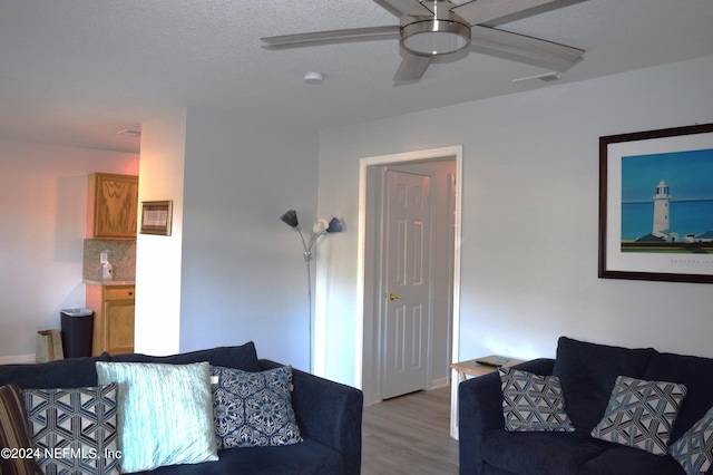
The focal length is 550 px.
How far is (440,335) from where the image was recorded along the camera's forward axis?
5793 millimetres

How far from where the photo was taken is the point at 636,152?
337 cm

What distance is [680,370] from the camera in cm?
289

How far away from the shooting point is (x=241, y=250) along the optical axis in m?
4.94

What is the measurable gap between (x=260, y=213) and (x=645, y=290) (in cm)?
320

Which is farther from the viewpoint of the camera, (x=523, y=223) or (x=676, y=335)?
(x=523, y=223)

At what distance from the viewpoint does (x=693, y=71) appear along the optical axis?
3170mm

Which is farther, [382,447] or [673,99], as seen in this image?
[382,447]

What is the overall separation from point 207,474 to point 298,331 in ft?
10.0

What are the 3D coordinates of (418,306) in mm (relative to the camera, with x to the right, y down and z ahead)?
(621, 689, 5555)

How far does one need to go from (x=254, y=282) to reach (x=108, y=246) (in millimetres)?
2843

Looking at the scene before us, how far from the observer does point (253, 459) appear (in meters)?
2.45

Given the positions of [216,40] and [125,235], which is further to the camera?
[125,235]

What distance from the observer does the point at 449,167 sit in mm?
5805

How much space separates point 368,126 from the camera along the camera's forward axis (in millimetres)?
5078

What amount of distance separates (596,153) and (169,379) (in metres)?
2.88

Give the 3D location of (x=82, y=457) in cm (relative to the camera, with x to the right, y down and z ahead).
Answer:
(-108, 87, 218)

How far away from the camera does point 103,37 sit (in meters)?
2.98

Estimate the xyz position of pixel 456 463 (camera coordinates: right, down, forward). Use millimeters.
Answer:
(666, 1507, 3691)

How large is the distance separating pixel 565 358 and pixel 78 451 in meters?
2.62

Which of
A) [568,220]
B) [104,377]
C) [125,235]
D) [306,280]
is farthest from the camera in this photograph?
[125,235]

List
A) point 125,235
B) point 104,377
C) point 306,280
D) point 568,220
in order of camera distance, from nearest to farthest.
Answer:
point 104,377 < point 568,220 < point 306,280 < point 125,235

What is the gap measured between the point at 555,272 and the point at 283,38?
2.53 meters
